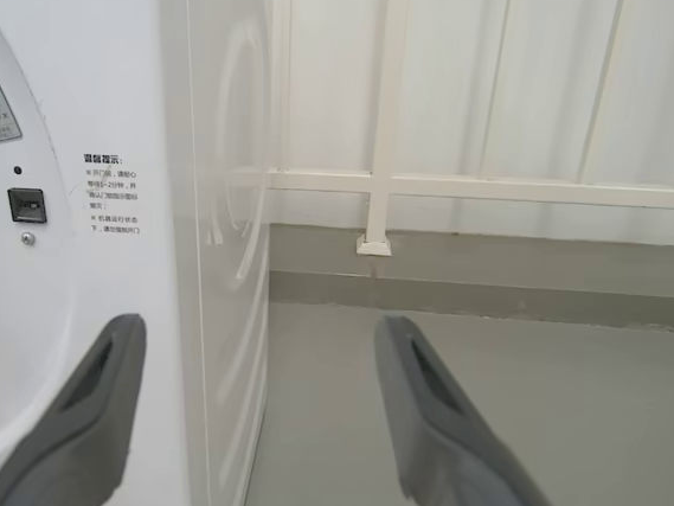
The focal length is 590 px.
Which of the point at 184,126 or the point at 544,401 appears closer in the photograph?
the point at 184,126

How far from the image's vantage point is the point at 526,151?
1150 mm

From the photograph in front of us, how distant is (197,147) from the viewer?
32.7 centimetres

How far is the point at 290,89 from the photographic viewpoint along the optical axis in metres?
1.047

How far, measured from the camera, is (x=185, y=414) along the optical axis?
35.9 centimetres

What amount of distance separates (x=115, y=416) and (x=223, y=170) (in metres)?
0.347

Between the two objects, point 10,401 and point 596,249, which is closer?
point 10,401

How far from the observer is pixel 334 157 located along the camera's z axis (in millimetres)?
1115

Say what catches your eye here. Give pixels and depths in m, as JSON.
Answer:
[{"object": "white railing", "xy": [610, 191], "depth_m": 1.126}]

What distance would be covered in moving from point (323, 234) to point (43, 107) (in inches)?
37.15

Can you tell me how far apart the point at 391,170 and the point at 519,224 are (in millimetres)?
323

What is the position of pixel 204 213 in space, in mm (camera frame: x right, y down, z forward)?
(-85, -25, 360)

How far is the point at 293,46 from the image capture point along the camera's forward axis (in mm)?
1027

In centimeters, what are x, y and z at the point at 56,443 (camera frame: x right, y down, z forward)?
(-3.4, 2.3, 6.6)

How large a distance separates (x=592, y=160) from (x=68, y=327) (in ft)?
3.408

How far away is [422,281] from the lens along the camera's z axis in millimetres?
1091

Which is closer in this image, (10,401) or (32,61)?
(32,61)

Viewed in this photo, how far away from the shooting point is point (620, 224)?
125.8 centimetres
